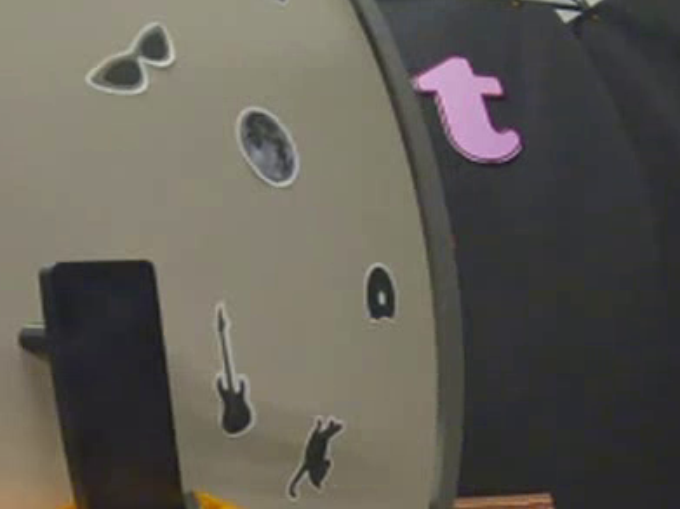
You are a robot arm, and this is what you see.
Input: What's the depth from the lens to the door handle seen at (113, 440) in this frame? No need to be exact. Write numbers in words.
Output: one hundred fourteen millimetres
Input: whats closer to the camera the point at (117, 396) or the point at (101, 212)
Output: the point at (117, 396)
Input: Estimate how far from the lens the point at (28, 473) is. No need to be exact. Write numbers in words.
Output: one hundred fourteen millimetres
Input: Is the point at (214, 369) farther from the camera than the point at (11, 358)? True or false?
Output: true
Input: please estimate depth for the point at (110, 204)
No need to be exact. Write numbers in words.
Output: one hundred forty-nine millimetres
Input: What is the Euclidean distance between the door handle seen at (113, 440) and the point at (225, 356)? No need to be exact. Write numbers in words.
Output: fifty-seven millimetres
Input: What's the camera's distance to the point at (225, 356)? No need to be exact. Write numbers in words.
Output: one hundred sixty-seven millimetres
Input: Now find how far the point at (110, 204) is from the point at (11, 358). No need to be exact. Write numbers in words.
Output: fifty-eight millimetres
